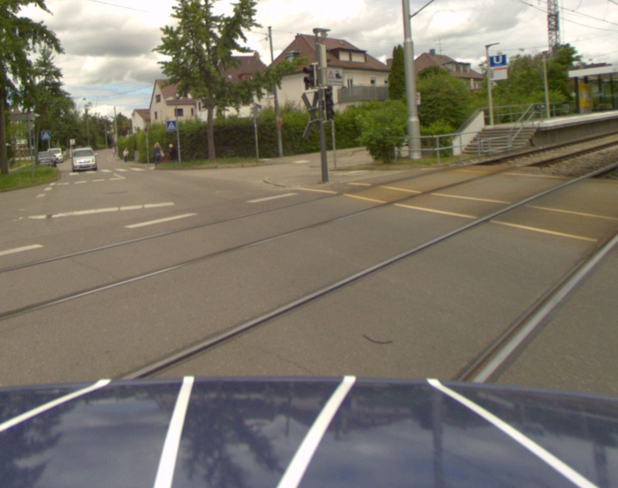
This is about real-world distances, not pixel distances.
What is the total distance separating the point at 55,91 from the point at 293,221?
91.8ft

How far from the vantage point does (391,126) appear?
16.7 metres

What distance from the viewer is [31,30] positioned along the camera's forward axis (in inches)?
809

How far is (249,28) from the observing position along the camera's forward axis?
23943 millimetres

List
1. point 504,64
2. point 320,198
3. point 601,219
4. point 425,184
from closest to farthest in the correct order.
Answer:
1. point 601,219
2. point 320,198
3. point 425,184
4. point 504,64

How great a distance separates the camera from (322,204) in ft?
34.2

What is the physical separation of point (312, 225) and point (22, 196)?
11.8 metres

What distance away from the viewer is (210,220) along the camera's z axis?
893 centimetres

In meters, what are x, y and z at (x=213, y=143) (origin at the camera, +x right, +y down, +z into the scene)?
(-5.24, -5.46, 25.85)

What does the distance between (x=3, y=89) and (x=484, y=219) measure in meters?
21.8

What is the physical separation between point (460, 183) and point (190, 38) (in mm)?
15929

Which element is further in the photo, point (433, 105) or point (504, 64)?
point (504, 64)

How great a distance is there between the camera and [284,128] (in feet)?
99.6

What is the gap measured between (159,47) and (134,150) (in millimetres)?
28344

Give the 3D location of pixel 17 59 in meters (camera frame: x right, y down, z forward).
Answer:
(-13.62, -8.37, 18.99)

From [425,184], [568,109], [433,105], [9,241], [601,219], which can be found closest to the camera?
[9,241]

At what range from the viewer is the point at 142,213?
32.3ft

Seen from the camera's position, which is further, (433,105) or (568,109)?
(568,109)

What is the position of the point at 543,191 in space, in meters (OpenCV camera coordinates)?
(4.68, -1.20, 11.39)

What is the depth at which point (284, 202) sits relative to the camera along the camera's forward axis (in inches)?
430

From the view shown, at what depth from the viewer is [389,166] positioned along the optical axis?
679 inches

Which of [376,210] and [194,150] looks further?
[194,150]

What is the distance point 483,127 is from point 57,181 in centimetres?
2086
